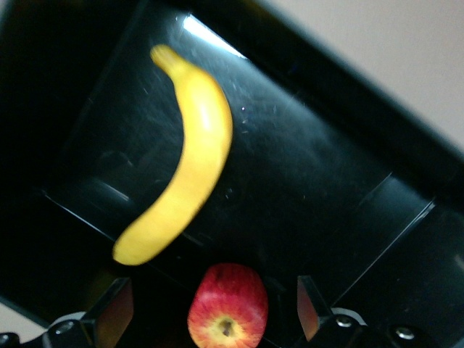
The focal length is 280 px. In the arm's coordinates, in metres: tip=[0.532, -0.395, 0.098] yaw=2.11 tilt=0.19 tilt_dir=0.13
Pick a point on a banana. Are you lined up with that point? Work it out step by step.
Banana: pixel (185, 163)
Going straight down, the gripper lands at: (231, 216)
Error right in the picture ≈ -0.031 m
Error up in the picture ≈ 0.058 m
Picture right, in the arm's axes = (cos(yaw), sin(yaw)) = (cos(2.11), sin(2.11)) = (-0.513, 0.858)
Picture up, in the arm's axes = (-sin(yaw), cos(yaw)) = (-0.858, -0.513)
Move = error right × picture right + error up × picture up = -0.031 × (-0.513, 0.858) + 0.058 × (-0.858, -0.513) = (-0.034, -0.056) m
New position = tip + move = (0.532, -0.395) + (-0.034, -0.056) = (0.498, -0.451) m
Distance to move = √((-0.034)² + (-0.056)²) = 0.066 m
Lined up (within 0.02 m)? 0.066 ≥ 0.02, so no
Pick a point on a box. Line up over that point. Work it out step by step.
Box: pixel (304, 182)
Going straight down, the gripper lands at: (231, 216)
Error right in the picture ≈ 0.066 m
Error up in the picture ≈ 0.033 m
Picture right, in the arm's axes = (cos(yaw), sin(yaw)) = (cos(2.11), sin(2.11)) = (-0.513, 0.858)
Picture up, in the arm's axes = (-sin(yaw), cos(yaw)) = (-0.858, -0.513)
Move = error right × picture right + error up × picture up = 0.066 × (-0.513, 0.858) + 0.033 × (-0.858, -0.513) = (-0.062, 0.040) m
New position = tip + move = (0.532, -0.395) + (-0.062, 0.040) = (0.470, -0.355) m
Distance to move = √((-0.062)² + 0.040²) = 0.074 m
Already lined up (within 0.02 m)? 0.074 ≥ 0.02, so no
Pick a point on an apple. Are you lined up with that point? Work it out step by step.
Apple: pixel (228, 308)
Going straight down, the gripper lands at: (231, 216)
Error right in the picture ≈ 0.003 m
Error up in the picture ≈ -0.048 m
Picture right, in the arm's axes = (cos(yaw), sin(yaw)) = (cos(2.11), sin(2.11)) = (-0.513, 0.858)
Picture up, in the arm's axes = (-sin(yaw), cos(yaw)) = (-0.858, -0.513)
Move = error right × picture right + error up × picture up = 0.003 × (-0.513, 0.858) + (-0.048) × (-0.858, -0.513) = (0.040, 0.027) m
New position = tip + move = (0.532, -0.395) + (0.040, 0.027) = (0.572, -0.368) m
Distance to move = √(0.040² + 0.027²) = 0.048 m
Lined up (within 0.02 m)? 0.048 ≥ 0.02, so no
